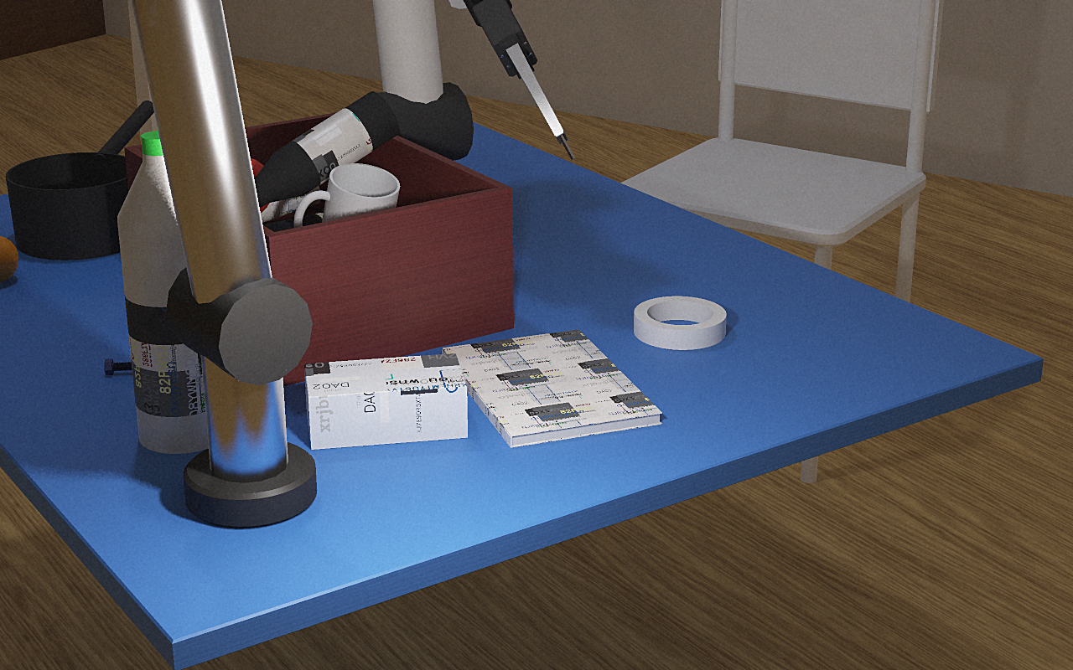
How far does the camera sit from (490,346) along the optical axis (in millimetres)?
1898

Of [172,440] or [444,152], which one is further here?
[444,152]

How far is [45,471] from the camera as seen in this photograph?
164.4 centimetres

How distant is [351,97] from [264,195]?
3493 mm

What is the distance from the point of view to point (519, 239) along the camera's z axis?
226.8 cm

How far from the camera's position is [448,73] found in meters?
5.426

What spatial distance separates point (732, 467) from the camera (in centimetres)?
167.2

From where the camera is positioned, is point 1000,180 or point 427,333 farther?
point 1000,180

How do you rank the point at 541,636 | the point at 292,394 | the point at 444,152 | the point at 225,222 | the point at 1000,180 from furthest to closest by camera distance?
the point at 1000,180, the point at 541,636, the point at 444,152, the point at 292,394, the point at 225,222

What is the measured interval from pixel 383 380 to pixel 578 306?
1.340 feet

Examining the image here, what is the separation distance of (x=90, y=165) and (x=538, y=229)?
2.016ft

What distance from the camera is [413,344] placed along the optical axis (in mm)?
1908

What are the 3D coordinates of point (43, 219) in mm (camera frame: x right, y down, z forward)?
(-628, -147, 2177)

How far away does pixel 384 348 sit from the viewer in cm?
188.8

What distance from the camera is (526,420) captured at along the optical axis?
1721 millimetres

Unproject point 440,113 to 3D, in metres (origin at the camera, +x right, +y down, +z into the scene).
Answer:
(-0.125, -0.289, 2.225)

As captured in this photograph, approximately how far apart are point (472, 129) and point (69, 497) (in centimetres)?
85.4
